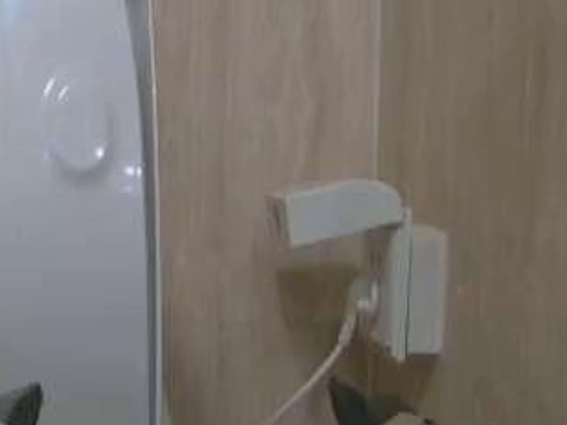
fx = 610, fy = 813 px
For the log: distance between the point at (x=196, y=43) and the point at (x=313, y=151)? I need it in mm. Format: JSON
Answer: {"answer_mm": 149}
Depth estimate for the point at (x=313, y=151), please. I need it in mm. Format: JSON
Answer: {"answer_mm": 649}
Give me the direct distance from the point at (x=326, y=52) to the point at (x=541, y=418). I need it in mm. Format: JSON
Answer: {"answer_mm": 327}
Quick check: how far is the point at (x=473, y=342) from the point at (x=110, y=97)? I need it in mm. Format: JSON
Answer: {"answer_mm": 423}
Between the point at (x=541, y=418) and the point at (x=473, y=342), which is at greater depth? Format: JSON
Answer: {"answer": "point at (x=473, y=342)"}
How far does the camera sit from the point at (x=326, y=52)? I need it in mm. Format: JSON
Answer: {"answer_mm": 661}
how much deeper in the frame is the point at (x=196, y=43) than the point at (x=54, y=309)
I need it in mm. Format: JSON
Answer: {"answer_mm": 349}
